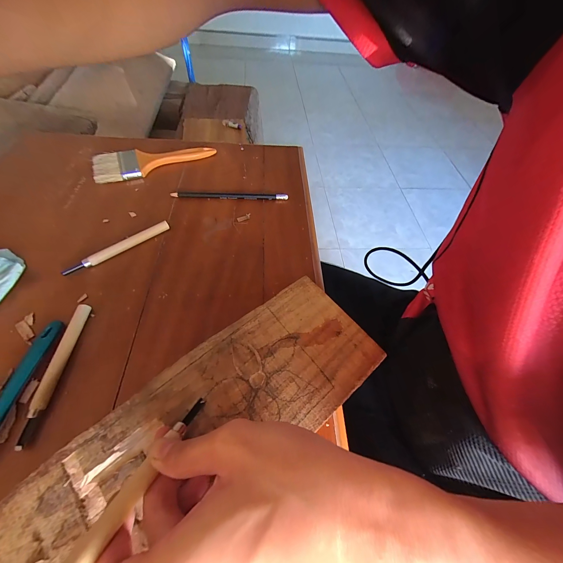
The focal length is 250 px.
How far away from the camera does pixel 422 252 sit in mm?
1269

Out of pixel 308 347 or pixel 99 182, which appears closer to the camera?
pixel 308 347

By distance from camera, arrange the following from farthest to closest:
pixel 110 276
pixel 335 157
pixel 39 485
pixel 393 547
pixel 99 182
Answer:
pixel 335 157 → pixel 99 182 → pixel 110 276 → pixel 39 485 → pixel 393 547

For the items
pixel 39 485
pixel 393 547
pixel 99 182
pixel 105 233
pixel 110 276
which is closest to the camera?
pixel 393 547

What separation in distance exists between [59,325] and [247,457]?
25.6 centimetres

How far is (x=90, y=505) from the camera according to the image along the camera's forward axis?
0.16 metres

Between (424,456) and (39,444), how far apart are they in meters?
0.39

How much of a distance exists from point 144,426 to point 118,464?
0.98 inches

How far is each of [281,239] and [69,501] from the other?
0.31 m

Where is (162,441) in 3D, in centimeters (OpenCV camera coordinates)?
(-7.3, 9.9, 15.6)

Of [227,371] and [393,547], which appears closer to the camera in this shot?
[393,547]

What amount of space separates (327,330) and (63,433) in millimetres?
247

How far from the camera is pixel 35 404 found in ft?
0.70

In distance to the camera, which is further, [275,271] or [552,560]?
[275,271]

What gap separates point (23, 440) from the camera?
0.676ft

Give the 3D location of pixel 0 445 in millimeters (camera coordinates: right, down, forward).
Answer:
(-229, 134, 205)

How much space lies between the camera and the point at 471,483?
27.2 centimetres

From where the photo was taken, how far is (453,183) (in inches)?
63.29

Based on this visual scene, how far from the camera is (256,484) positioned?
110mm

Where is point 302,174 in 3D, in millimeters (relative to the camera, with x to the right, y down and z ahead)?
(35, -185, 433)

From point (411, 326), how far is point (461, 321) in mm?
138

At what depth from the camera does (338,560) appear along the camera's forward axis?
0.320 ft

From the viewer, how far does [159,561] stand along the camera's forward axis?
10.0 cm
